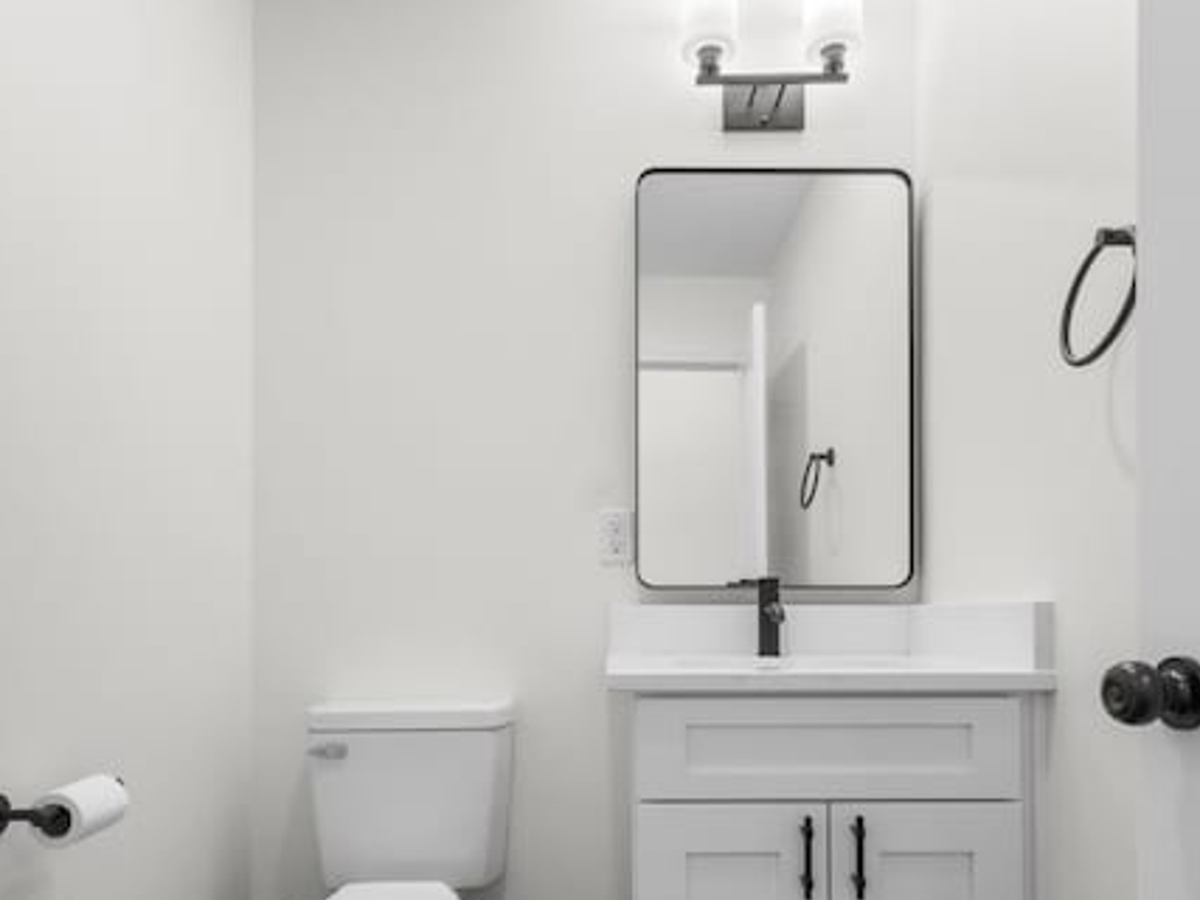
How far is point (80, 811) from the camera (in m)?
1.092
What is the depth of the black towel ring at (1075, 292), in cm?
105.7
